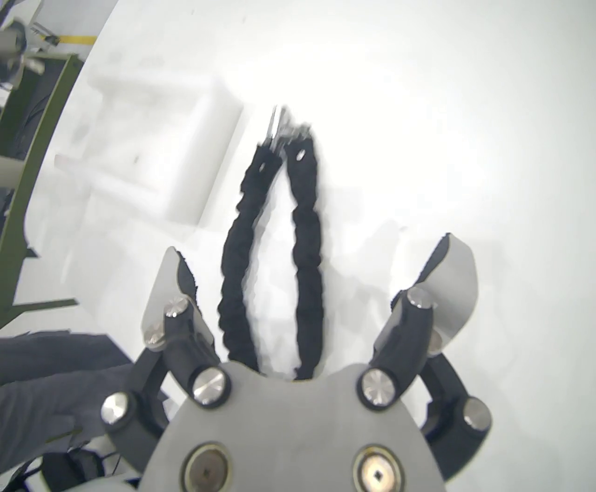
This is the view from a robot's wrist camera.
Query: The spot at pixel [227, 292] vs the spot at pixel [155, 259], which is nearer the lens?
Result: the spot at pixel [227, 292]
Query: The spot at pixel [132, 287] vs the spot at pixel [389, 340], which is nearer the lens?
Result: the spot at pixel [389, 340]
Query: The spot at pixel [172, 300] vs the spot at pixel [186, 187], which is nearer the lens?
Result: the spot at pixel [172, 300]
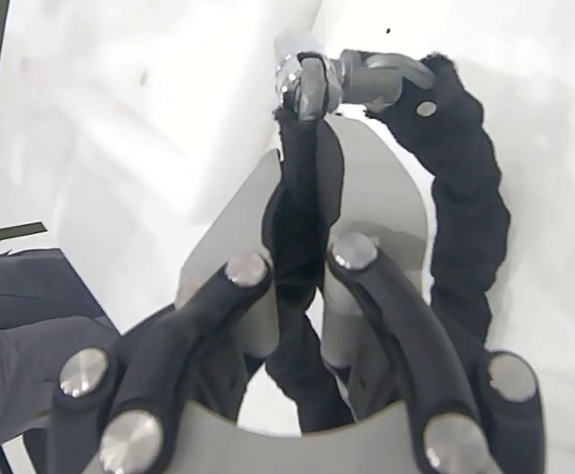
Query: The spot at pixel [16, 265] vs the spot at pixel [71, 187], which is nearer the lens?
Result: the spot at pixel [71, 187]
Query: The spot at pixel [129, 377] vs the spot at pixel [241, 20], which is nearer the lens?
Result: the spot at pixel [129, 377]
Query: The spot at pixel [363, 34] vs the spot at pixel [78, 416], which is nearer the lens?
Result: the spot at pixel [78, 416]
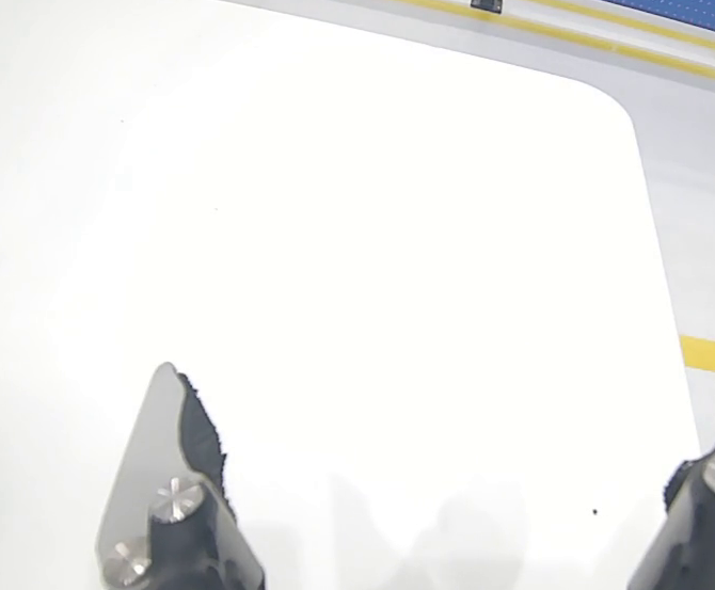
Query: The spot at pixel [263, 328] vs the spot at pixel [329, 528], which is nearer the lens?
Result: the spot at pixel [329, 528]
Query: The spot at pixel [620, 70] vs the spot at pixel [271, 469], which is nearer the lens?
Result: the spot at pixel [271, 469]
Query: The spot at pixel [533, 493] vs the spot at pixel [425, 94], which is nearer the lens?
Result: the spot at pixel [533, 493]
